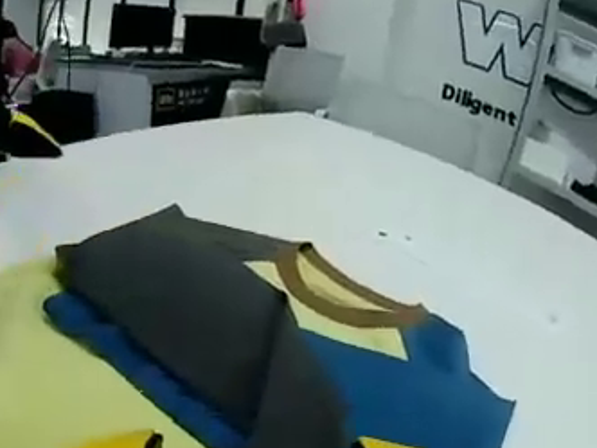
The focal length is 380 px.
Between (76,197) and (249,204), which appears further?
(76,197)

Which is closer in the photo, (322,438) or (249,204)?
(322,438)

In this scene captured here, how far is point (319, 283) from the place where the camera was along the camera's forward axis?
0.292 m

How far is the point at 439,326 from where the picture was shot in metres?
0.253

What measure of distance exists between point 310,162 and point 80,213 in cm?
30.6

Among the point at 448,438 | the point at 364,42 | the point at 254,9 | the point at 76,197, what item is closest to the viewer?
the point at 448,438

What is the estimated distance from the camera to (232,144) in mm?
563

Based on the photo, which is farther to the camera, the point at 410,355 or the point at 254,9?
the point at 254,9

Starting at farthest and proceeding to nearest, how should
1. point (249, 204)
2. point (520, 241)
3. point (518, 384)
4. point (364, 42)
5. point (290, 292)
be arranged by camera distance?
point (364, 42), point (249, 204), point (520, 241), point (290, 292), point (518, 384)

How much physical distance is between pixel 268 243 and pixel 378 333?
13.3 centimetres

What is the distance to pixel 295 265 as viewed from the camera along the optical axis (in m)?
0.312

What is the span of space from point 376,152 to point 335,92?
1.131ft

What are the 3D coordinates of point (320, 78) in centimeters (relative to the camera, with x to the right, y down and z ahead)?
(6.6, -37.8, 93.5)

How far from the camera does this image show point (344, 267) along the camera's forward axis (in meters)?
0.316

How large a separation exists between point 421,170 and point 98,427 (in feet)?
1.442

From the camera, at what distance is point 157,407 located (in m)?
0.207

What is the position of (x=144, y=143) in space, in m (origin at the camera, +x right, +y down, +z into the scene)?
(-0.267, -0.149, 0.623)

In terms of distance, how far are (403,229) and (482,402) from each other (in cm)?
18.8

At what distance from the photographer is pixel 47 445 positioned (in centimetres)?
17.2

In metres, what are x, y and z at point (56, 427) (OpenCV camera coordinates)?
(-0.157, 0.132, 0.185)

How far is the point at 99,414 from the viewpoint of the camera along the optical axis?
7.84 inches

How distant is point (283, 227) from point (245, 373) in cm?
17.3

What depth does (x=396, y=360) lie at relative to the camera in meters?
0.231
